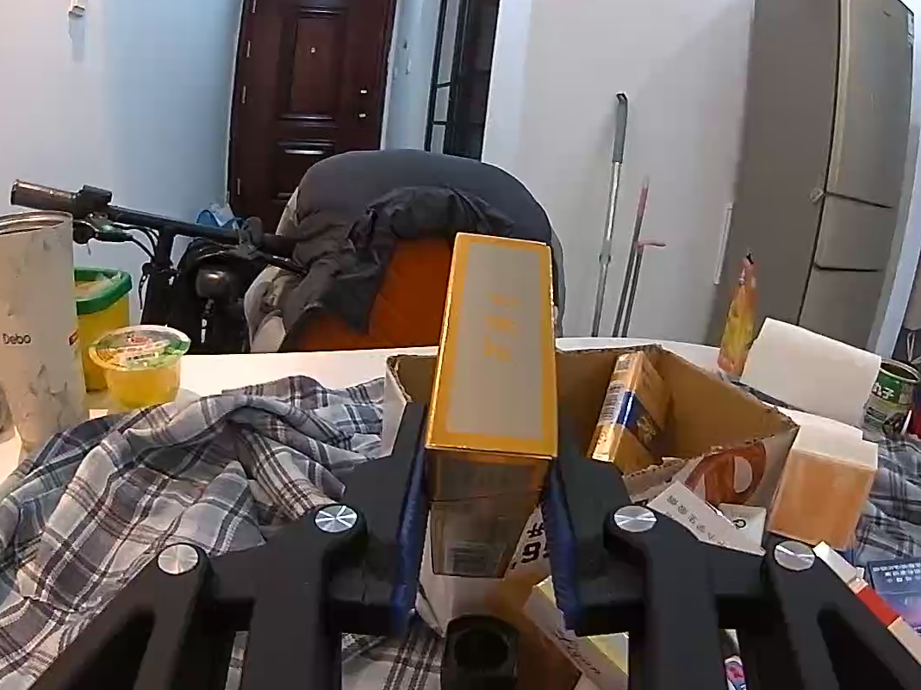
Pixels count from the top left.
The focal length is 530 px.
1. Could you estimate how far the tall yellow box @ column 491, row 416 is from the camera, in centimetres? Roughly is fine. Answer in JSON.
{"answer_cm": 9}
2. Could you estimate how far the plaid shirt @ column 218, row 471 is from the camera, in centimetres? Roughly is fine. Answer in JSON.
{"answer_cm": 30}
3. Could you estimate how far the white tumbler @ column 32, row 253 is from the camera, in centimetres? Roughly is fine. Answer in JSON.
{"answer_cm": 25}
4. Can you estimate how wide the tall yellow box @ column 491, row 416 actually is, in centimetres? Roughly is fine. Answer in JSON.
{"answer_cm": 2}
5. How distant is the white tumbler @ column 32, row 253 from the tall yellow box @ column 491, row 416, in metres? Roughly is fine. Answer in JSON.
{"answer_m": 0.33}
